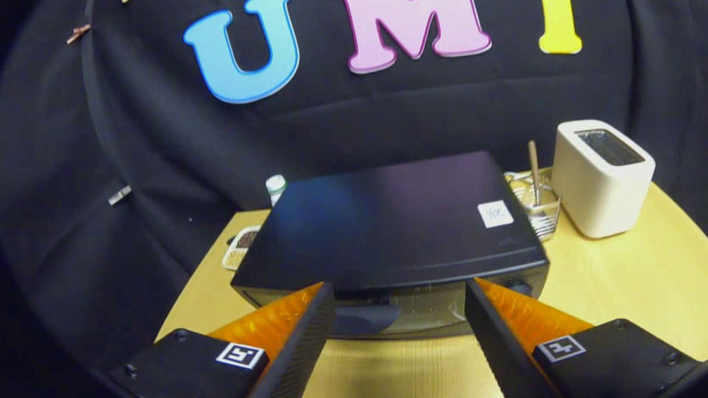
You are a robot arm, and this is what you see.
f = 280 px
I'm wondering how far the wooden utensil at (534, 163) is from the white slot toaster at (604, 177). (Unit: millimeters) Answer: 177 mm
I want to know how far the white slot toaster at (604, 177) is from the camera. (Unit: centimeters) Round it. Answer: 29 cm
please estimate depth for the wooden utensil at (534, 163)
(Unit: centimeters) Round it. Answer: 46 cm
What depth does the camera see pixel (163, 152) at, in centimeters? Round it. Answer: 77 cm
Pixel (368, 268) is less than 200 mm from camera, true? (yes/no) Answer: No
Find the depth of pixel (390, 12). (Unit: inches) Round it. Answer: 22 in
